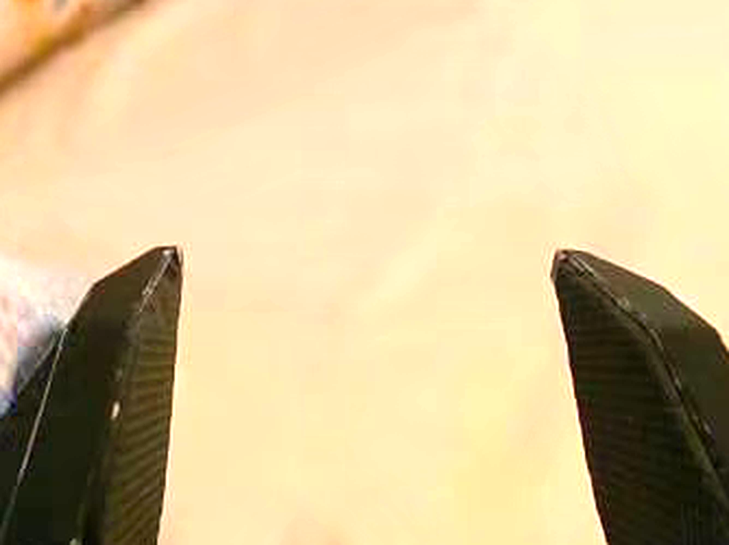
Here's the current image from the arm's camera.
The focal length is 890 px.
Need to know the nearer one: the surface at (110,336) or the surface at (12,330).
the surface at (110,336)
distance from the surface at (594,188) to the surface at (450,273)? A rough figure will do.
roughly 10 cm
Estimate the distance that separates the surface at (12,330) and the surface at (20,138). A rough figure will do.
roughly 23 cm
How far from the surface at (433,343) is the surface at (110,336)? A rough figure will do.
roughly 30 cm
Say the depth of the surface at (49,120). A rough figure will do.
roughly 54 cm
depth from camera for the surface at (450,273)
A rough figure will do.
roughly 41 cm
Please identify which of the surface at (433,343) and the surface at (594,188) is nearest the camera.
the surface at (433,343)
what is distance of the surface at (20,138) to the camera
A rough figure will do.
roughly 53 cm
